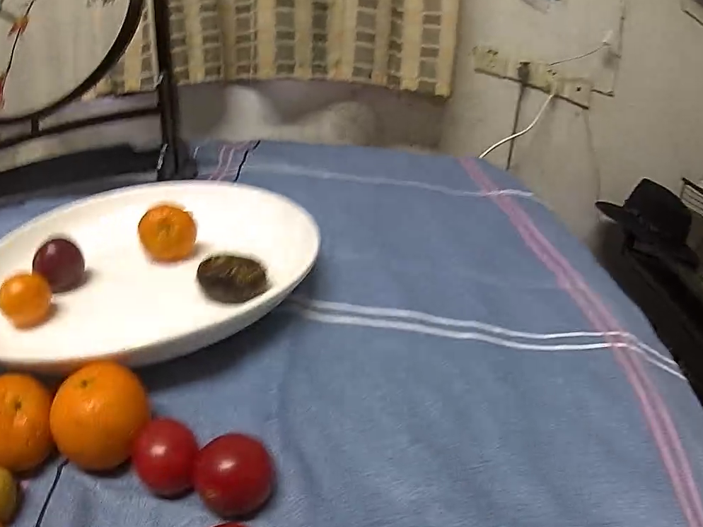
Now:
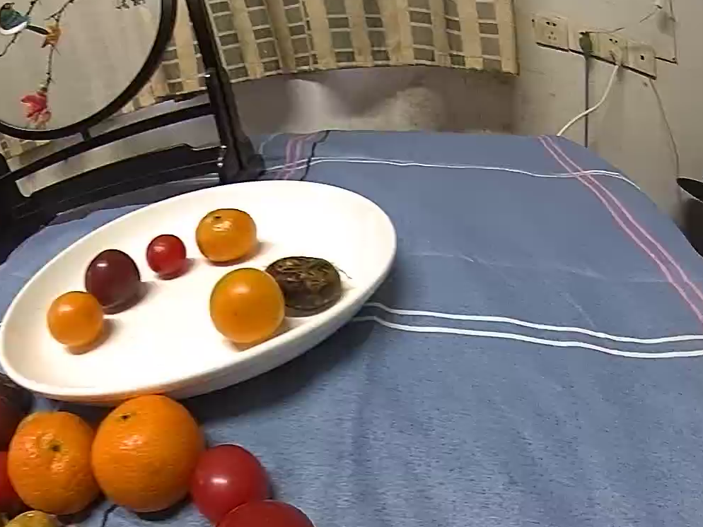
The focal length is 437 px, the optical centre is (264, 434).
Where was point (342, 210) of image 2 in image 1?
[271, 213]
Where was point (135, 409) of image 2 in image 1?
[93, 375]
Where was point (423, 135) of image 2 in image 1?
[349, 149]
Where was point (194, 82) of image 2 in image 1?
[136, 82]
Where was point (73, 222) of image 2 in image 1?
[9, 210]
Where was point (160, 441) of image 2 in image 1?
[114, 406]
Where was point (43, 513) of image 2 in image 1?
[0, 467]
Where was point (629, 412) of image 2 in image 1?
[520, 391]
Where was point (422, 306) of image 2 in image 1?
[338, 299]
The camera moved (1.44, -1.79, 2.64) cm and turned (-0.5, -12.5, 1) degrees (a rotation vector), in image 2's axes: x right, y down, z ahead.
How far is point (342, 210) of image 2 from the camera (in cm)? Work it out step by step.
Same point in image 1: (271, 213)
Lens distortion: too large to triangulate
Depth ≈ 26.9 cm
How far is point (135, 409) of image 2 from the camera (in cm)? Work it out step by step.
Same point in image 1: (93, 375)
Lens distortion: too large to triangulate
Depth ≈ 15.7 cm
